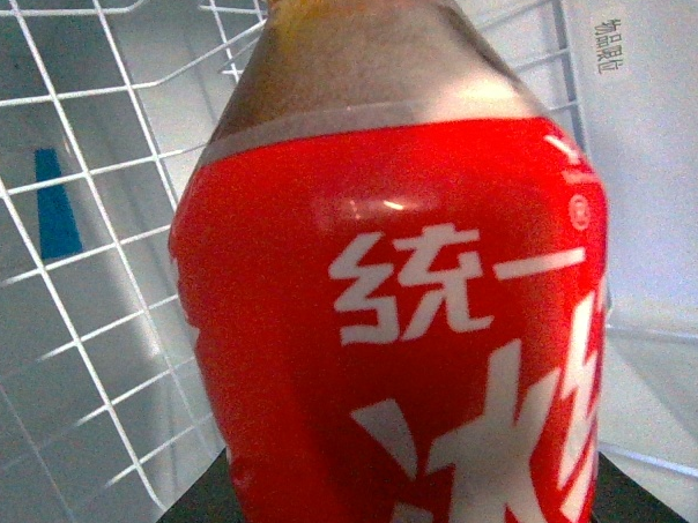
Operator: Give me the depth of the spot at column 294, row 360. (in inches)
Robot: about 2.4 in
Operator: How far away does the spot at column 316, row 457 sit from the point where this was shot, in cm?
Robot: about 6.1 cm
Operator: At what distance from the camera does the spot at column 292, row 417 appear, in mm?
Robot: about 61 mm
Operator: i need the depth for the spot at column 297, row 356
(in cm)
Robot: about 6.0 cm
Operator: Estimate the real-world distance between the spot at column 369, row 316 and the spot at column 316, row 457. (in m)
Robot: about 0.021 m
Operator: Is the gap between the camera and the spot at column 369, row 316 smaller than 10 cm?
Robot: yes
